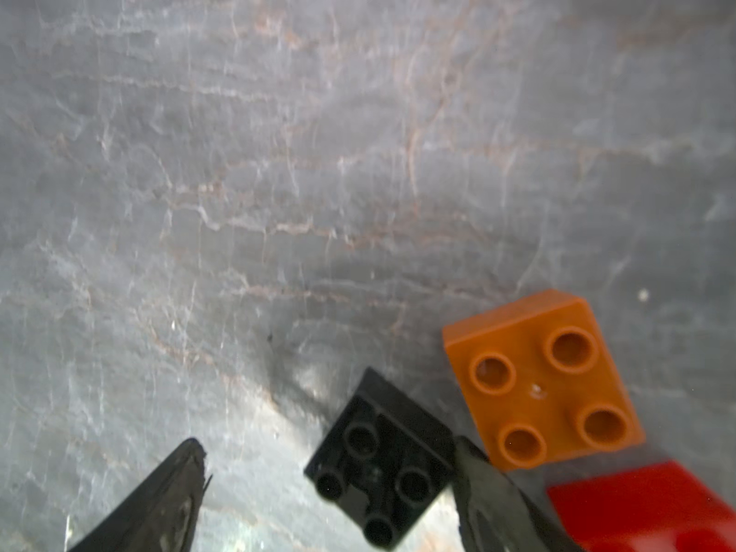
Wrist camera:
* **gripper-closest of the red brick @ (650, 508) and the small black square lego brick @ (381, 460):** the small black square lego brick
* **the orange square brick @ (540, 379) z distance from camera:** 7 cm
* **alignment offset from the gripper's centerline to the orange square brick @ (540, 379):** right: 5 cm, then up: 4 cm
